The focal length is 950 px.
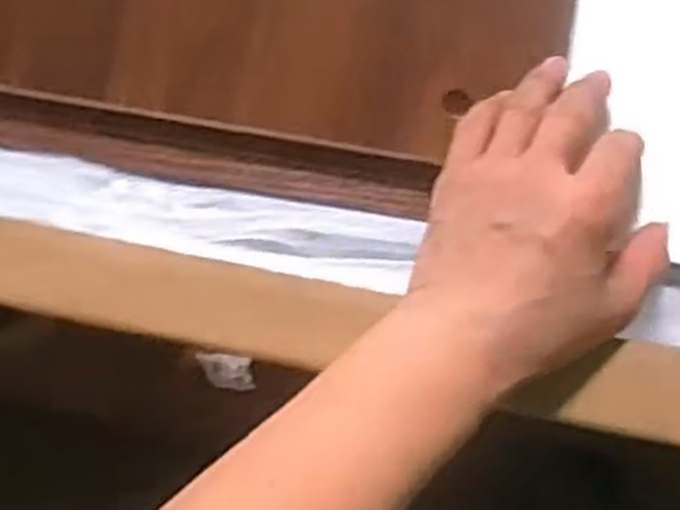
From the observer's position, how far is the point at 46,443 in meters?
1.292

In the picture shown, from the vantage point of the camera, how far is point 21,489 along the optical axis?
1.279 metres

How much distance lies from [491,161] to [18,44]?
0.249 m

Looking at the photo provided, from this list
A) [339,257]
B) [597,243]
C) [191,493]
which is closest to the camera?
[191,493]

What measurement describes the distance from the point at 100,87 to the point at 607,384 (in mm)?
279

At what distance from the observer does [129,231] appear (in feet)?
1.516

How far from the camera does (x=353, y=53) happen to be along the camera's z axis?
18.13 inches

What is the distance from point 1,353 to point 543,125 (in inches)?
39.89

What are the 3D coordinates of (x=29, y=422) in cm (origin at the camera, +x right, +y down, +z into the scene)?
(-40.9, 21.9, 127.3)

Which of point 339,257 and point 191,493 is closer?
point 191,493

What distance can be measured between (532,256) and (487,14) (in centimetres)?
15.0

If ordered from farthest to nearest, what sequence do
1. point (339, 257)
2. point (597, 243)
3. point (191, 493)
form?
point (339, 257), point (597, 243), point (191, 493)

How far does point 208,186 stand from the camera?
1.569ft

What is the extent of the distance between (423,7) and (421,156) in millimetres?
73

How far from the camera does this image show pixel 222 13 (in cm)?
46.8

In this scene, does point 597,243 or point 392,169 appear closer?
point 597,243

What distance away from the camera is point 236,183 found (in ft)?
1.564

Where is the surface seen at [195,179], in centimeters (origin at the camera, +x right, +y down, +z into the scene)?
(-7.2, -3.8, 47.9)

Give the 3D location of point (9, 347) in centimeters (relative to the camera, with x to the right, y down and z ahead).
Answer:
(-42.7, 11.8, 124.5)

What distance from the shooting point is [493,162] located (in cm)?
38.3

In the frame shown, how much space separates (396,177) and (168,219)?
0.373 ft

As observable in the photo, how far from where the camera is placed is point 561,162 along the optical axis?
374 millimetres

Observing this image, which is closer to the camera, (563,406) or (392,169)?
(563,406)
